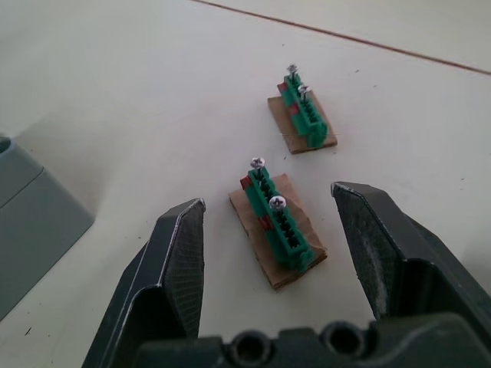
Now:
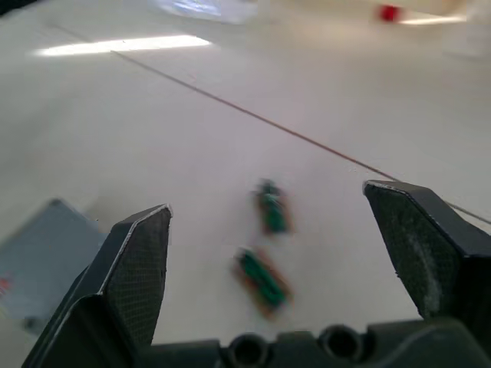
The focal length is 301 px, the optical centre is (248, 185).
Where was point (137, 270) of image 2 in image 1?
on the gripper
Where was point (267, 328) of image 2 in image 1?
[338, 305]
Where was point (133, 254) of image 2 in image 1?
on the gripper
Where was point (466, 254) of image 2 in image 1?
on the gripper
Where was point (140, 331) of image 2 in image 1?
on the gripper
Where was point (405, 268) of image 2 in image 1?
on the gripper
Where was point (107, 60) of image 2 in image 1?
out of view
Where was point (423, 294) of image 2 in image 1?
on the gripper
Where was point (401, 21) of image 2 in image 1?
out of view
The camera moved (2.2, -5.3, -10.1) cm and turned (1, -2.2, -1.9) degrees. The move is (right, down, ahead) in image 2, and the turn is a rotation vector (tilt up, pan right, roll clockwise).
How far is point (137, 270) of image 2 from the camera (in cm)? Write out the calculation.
Match in image 1: it moves with the camera, so can't triangulate
Depth ≈ 7.2 cm
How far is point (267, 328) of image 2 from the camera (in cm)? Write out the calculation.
Match in image 1: (338, 305)
Lens distortion: small
Corrected for the turn = (338, 305) rotated by (-1, 2.2, 1.9) degrees = (347, 316)
Parallax in x = 347 − 267 = 80 px
Pixels from centre = 347 − 248 = 99 px
Depth = (focal length × move right − pixels from centre × move ahead) / parallax = (301 × 2.2 − 99 × (-10.1)) / 80 = (662.2 − (-999.9)) / 80 = 1662.1 / 80 = 20.8 cm
